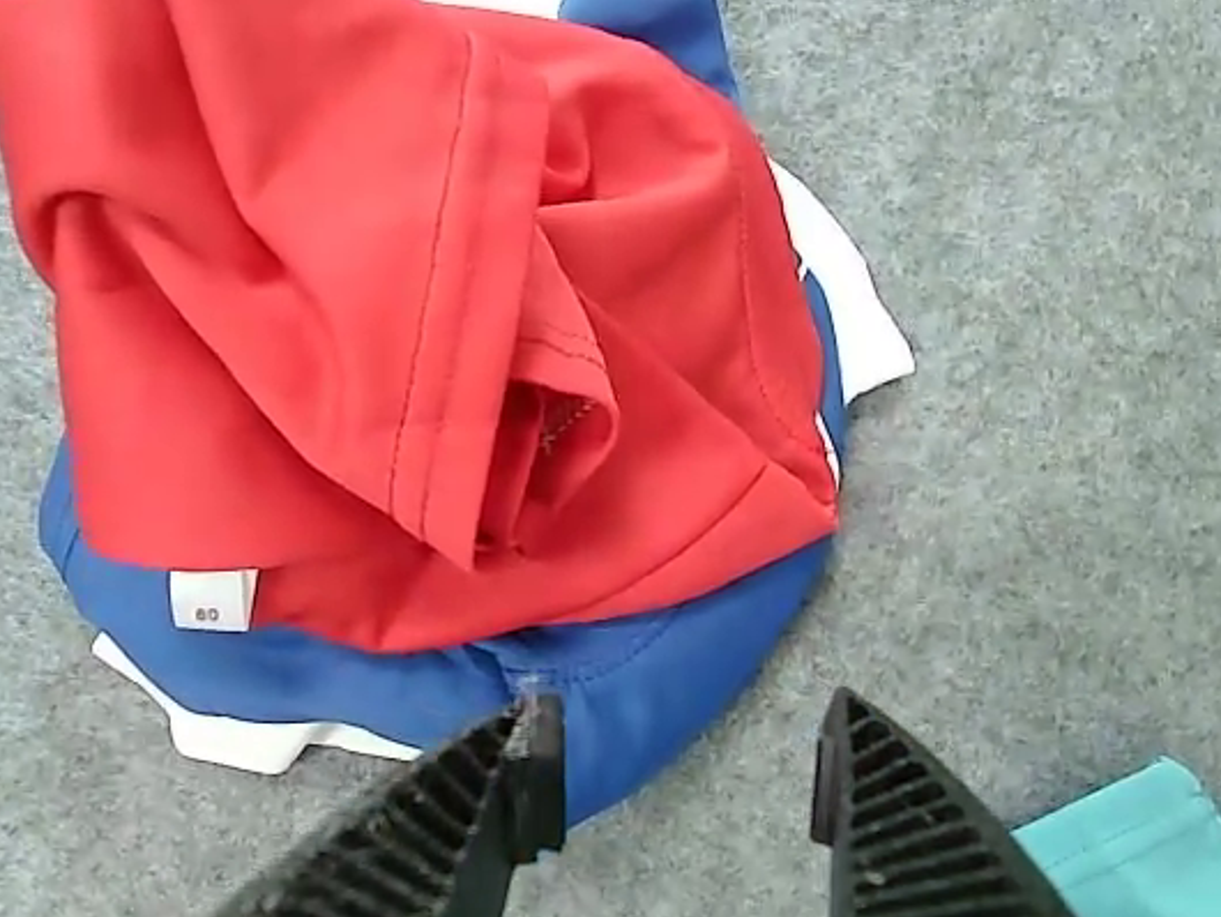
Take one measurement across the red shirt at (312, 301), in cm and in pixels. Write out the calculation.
Actual size ≈ 16.6 cm
Edge pixels: (57, 345), (782, 222)
Size in the image = sqrt((782 - 57)^2 + (345 - 222)^2) = 735 px
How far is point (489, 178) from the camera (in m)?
0.190
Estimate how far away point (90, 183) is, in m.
0.182
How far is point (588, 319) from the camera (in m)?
0.226
